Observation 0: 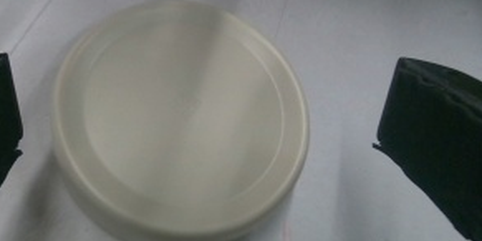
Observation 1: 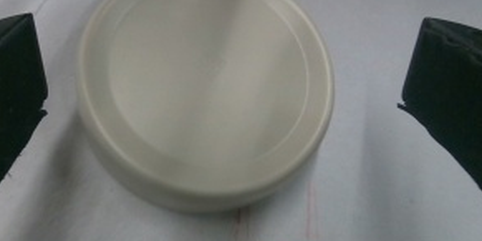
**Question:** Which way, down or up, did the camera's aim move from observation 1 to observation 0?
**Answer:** up

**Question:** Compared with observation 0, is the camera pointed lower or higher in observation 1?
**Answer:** lower

